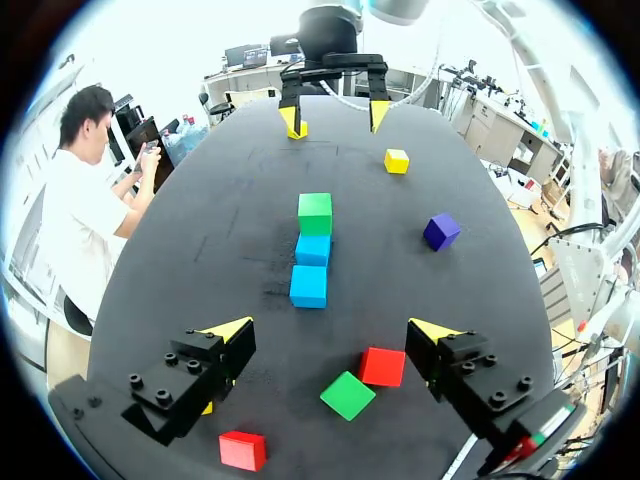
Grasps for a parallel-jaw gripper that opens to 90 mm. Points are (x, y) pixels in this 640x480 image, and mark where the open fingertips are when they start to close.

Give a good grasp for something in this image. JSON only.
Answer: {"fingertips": [[373, 161], [416, 172]]}

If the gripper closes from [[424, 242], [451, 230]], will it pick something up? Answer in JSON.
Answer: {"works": true}

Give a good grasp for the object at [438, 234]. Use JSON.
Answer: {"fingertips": [[407, 223], [466, 253]]}

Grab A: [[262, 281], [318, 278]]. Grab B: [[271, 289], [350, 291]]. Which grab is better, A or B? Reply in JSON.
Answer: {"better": "B", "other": "finger_hits_object"}

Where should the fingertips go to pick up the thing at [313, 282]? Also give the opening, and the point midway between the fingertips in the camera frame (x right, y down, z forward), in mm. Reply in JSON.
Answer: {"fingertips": [[283, 289], [337, 292]], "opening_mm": 52, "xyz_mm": [-19, 45, 198]}

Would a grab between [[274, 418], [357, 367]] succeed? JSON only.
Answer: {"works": false, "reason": "finger_hits_object"}

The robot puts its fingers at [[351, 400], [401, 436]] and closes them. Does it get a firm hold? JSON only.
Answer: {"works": false, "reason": "finger_hits_object"}

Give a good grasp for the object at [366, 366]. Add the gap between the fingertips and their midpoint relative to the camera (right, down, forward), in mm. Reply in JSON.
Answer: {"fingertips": [[339, 357], [389, 401]], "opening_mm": 61, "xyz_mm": [30, 116, 150]}

